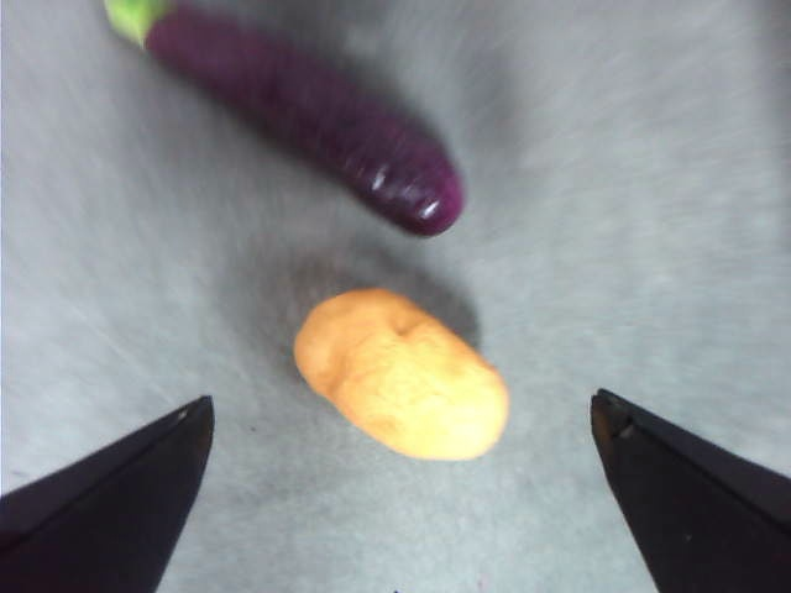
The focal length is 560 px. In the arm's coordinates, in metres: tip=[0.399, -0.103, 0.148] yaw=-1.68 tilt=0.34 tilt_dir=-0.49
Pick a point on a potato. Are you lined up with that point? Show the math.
Potato: pixel (403, 374)
Going straight down, the gripper lands at: (376, 359)
Offset right in the image ≈ 0.010 m
Offset up in the image ≈ -0.006 m
Image right, in the arm's axes = (cos(yaw), sin(yaw)) = (cos(-1.68), sin(-1.68)) = (-0.109, -0.994)
Image up, in the arm's axes = (-sin(yaw), cos(yaw)) = (0.994, -0.109)
Move = offset right × image right + offset up × image up = 0.010 × (-0.109, -0.994) + (-0.006) × (0.994, -0.109) = (-0.007, -0.009) m
New position = tip + move = (0.399, -0.103) + (-0.007, -0.009) = (0.392, -0.112) m
Length of the move = √((-0.007)² + (-0.009)²) = 0.011 m
Lined up (within 0.02 m)? 0.011 < 0.02, so yes
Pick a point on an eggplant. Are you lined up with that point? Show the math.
Eggplant: pixel (310, 110)
Going straight down, the gripper lands at: (376, 359)
Offset right in the image ≈ -0.024 m
Offset up in the image ≈ 0.098 m
Image right, in the arm's axes = (cos(yaw), sin(yaw)) = (cos(-1.68), sin(-1.68)) = (-0.109, -0.994)
Image up, in the arm's axes = (-sin(yaw), cos(yaw)) = (0.994, -0.109)
Move = offset right × image right + offset up × image up = -0.024 × (-0.109, -0.994) + 0.098 × (0.994, -0.109) = (0.100, 0.013) m
New position = tip + move = (0.399, -0.103) + (0.100, 0.013) = (0.499, -0.090) m
Length of the move = √(0.100² + 0.013²) = 0.101 m
Lined up (within 0.02 m)? 0.101 ≥ 0.02, so no
